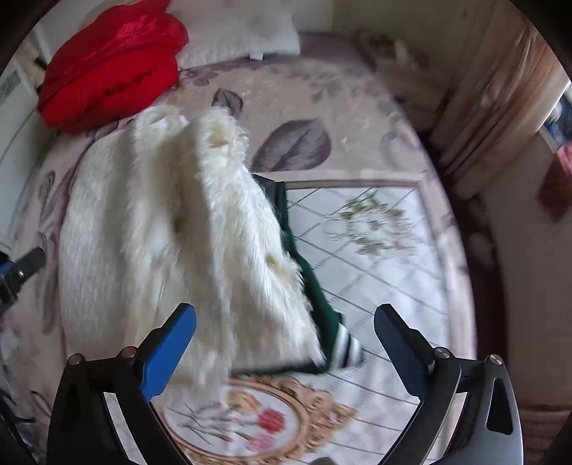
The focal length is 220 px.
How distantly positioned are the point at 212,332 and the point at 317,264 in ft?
0.826

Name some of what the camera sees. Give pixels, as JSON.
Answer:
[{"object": "dark green garment", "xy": [317, 304]}]

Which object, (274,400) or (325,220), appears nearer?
(274,400)

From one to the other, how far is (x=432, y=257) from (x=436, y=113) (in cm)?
138.8

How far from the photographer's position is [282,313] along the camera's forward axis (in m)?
0.138

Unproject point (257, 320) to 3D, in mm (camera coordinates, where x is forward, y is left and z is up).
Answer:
(135, 19, -47)

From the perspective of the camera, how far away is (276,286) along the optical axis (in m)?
0.141

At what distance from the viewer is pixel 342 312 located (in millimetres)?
332

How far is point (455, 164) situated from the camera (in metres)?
1.096

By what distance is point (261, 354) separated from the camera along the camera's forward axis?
140 millimetres

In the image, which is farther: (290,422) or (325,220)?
(325,220)

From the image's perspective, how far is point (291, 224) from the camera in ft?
1.265

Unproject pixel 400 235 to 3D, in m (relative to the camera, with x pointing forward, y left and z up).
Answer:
(0.385, -0.218, 0.020)

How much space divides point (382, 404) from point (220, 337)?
12.89 inches

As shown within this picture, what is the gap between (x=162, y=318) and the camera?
0.131m

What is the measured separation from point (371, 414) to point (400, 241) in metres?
0.320

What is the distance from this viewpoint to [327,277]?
35.2 cm

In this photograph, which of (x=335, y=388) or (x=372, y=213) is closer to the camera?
(x=335, y=388)
